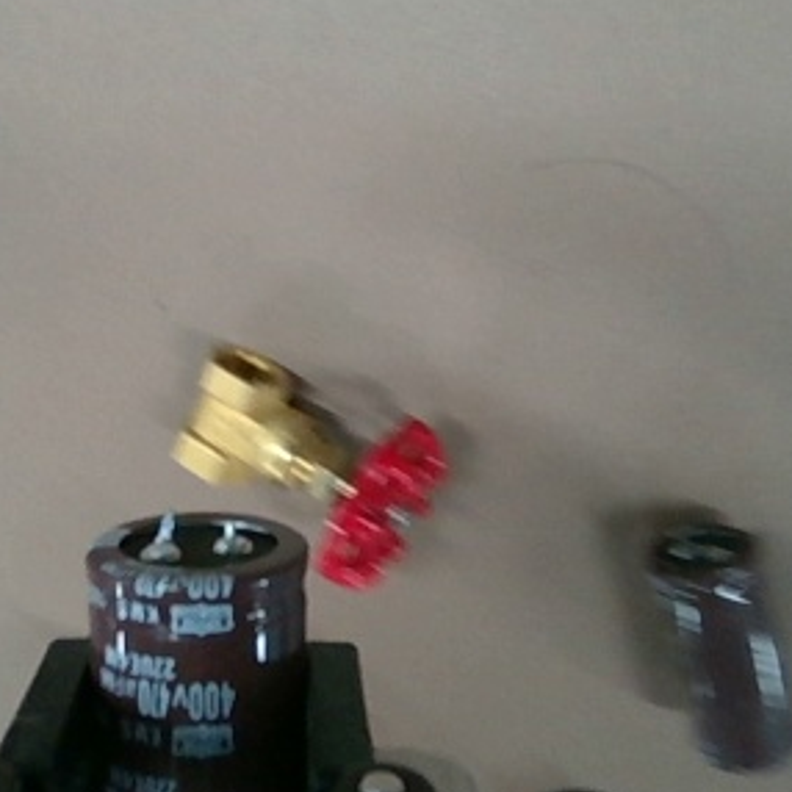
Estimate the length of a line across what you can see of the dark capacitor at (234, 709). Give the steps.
True size: about 2.7 cm
Endpoints: (99, 711), (307, 709)
Size in the image = sqrt((307 - 99)^2 + (711 - 709)^2) = 208 px
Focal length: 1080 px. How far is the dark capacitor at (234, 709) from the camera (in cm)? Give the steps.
Depth = focal length * true size / size in the image = 1080 * 2.7 / 208 = 14.0 cm
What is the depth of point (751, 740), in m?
0.292
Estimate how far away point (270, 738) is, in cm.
13.6
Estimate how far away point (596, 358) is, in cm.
30.0
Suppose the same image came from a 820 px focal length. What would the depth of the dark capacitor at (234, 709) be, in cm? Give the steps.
Depth = focal length * true size / size in the image = 820 * 2.7 / 208 = 10.6 cm
